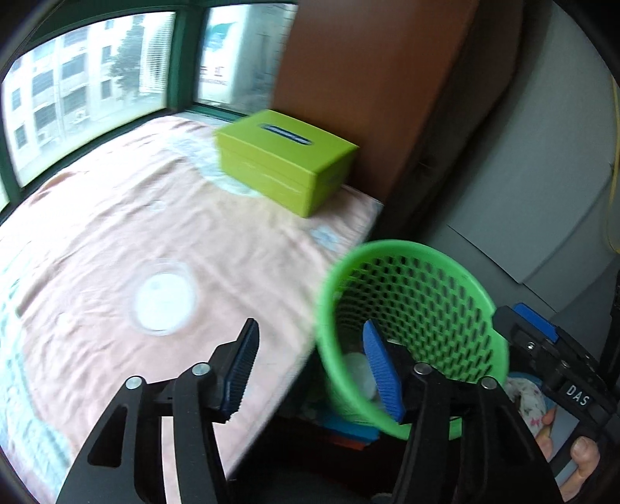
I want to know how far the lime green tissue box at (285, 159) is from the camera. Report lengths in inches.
12.3 in

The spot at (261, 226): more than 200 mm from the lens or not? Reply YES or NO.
YES

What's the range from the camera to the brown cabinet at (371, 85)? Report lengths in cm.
31.3 cm

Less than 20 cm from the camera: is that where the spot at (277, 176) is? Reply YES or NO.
NO

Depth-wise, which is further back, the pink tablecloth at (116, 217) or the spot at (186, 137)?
The spot at (186, 137)

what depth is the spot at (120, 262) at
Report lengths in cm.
24.7 cm

